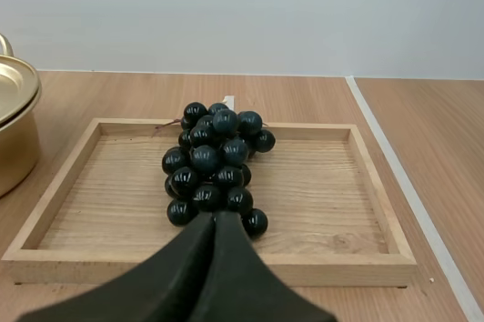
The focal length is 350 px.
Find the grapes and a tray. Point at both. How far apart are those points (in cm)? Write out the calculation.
Grapes: at (215, 161), depth ≈ 25.6 cm
Tray: at (378, 192), depth ≈ 28.1 cm
Gap across the image ≈ 13.0 cm
Depth gap = 28.1 - 25.6 = 2.5 cm
Total distance = √(gap across the image² + depth gap²) = √(13.0² + 2.5²) = 13.2 cm
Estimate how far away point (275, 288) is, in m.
0.067
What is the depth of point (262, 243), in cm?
25.4
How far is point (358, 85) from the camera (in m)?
0.476
